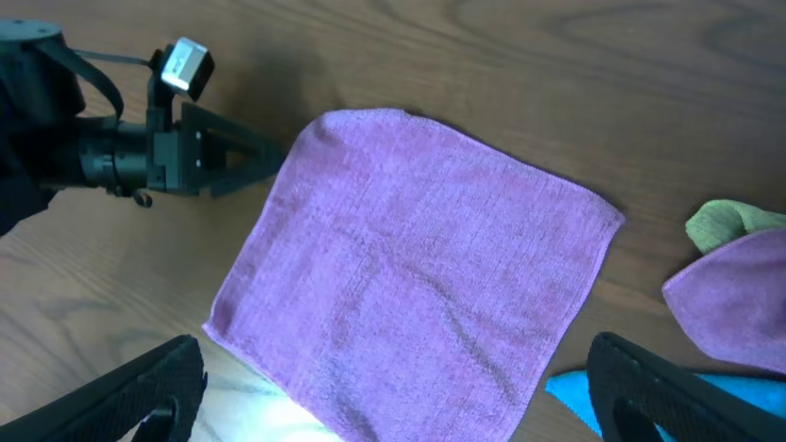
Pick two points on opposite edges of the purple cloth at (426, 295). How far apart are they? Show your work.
Real size ~ 29.8 cm
Opposite edges: (263, 212), (549, 357)
Apparent size = sqrt((549 - 263)**2 + (357 - 212)**2) = 321 px
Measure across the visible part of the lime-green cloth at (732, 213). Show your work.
Real size ~ 2.9 cm
Opposite edges: (728, 200), (740, 236)
Apparent size = sqrt((740 - 728)**2 + (236 - 200)**2) = 38 px
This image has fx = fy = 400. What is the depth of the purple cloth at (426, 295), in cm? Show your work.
Depth = focal length * real size / apparent size = 400 * 29.8 / 321 = 37.1 cm
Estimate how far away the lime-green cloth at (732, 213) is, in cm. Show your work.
Depth = focal length * real size / apparent size = 400 * 2.9 / 38 = 30.5 cm
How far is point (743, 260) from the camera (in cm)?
28.6
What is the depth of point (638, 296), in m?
0.323
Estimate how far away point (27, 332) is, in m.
0.457
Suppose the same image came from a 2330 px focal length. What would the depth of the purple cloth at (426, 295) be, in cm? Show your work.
Depth = focal length * real size / apparent size = 2330 * 29.8 / 321 = 216.3 cm
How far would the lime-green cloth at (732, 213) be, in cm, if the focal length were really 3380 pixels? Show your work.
Depth = focal length * real size / apparent size = 3380 * 2.9 / 38 = 257.9 cm
